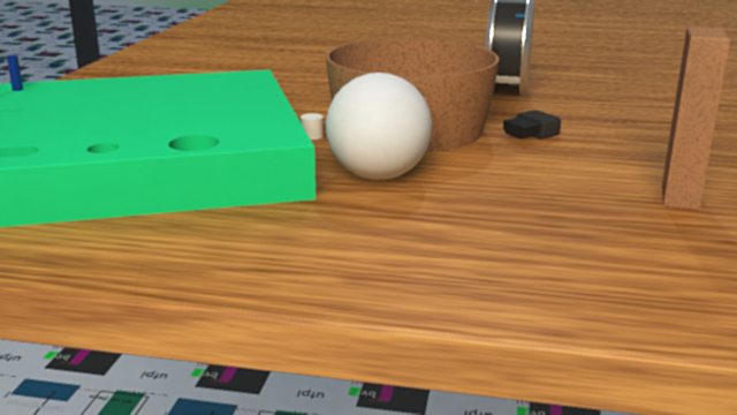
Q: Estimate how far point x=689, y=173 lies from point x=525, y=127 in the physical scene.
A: 0.14 m
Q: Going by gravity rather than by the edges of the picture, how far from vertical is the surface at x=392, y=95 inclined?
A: 51°
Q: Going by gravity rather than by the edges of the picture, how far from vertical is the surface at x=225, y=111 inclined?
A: 90°
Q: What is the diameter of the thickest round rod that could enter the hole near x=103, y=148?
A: 0.02 m
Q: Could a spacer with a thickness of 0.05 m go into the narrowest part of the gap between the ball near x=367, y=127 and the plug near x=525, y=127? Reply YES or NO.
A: YES
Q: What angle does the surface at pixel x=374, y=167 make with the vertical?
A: 33°
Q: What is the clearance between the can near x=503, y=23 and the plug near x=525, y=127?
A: 0.06 m
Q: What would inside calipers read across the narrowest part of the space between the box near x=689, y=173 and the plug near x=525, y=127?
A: 0.11 m
